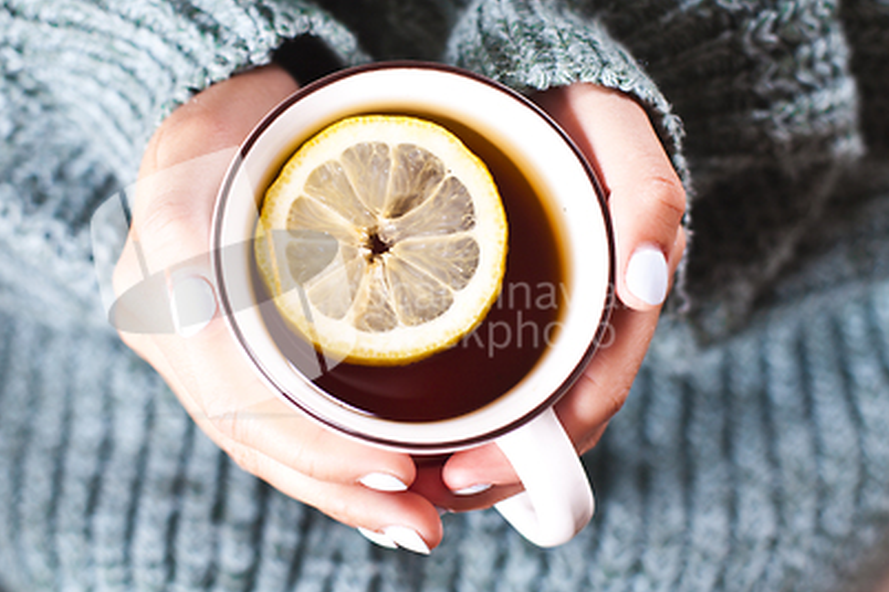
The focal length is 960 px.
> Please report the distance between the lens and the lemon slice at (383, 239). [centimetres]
about 23.5 centimetres
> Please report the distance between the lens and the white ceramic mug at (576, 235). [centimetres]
about 21.5 centimetres
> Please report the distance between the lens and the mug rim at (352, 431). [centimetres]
about 19.4 centimetres
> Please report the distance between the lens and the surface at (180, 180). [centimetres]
about 21.8 centimetres
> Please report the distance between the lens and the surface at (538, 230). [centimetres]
about 23.0 centimetres
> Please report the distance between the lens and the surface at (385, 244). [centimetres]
about 23.5 centimetres
